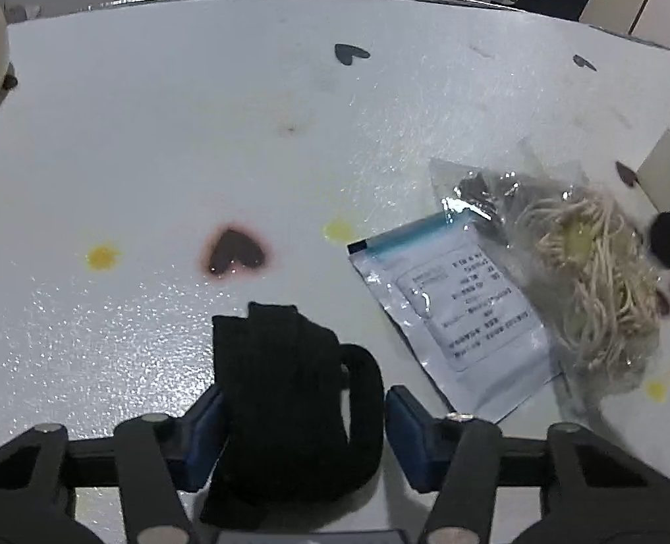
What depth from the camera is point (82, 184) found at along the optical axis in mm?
227

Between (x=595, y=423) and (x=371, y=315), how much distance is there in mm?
119

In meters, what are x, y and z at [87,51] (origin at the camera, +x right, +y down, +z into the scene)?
(-0.177, -0.162, 0.298)

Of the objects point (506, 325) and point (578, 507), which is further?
point (506, 325)

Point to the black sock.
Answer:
[294, 407]

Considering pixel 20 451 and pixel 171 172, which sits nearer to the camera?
pixel 20 451

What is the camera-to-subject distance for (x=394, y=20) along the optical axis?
0.38 m

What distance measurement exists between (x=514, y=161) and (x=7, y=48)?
0.35 m

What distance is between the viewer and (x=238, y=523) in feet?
0.48

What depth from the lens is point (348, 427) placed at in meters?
0.17

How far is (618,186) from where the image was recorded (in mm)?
307

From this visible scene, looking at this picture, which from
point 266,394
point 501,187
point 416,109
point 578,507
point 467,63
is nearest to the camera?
point 578,507

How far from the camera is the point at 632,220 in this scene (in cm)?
28.7

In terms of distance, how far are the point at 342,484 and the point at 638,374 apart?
0.561 feet

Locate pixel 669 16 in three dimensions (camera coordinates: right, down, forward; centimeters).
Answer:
(138.3, -104.9, 146.1)

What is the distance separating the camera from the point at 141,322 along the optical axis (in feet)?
0.62

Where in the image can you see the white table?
(110, 170)

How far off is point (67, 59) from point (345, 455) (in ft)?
1.05

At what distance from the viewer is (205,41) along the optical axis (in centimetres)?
32.0
